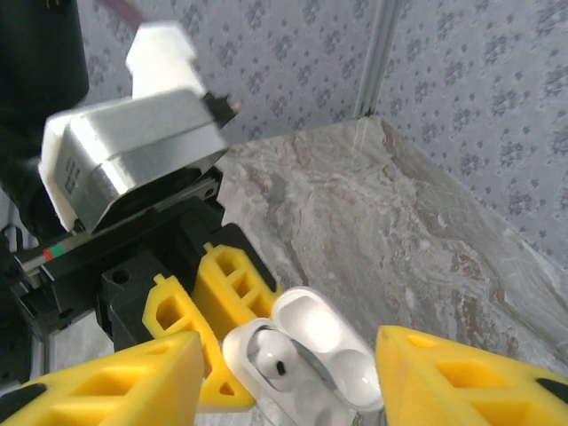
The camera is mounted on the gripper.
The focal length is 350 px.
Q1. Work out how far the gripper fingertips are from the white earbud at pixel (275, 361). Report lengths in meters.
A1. 0.034 m

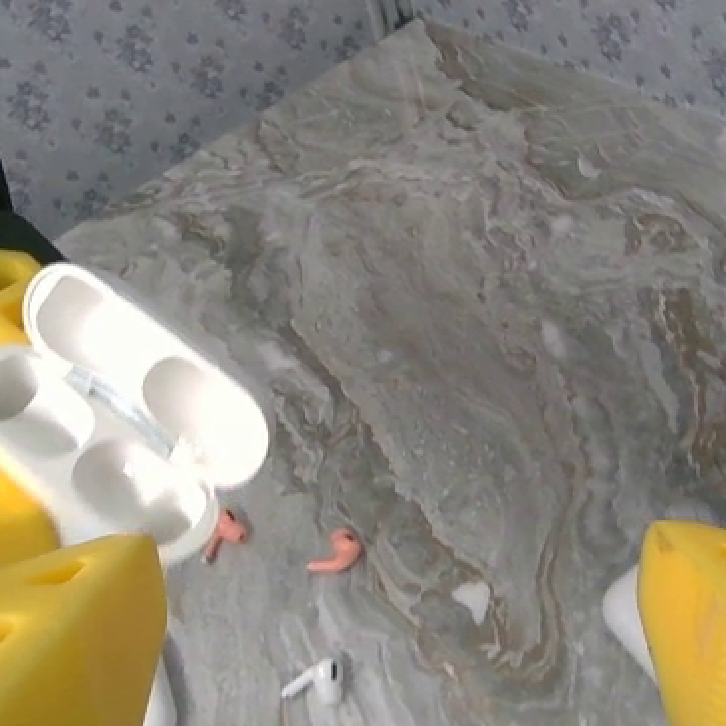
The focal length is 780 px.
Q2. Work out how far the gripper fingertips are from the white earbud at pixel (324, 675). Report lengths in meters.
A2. 0.331 m

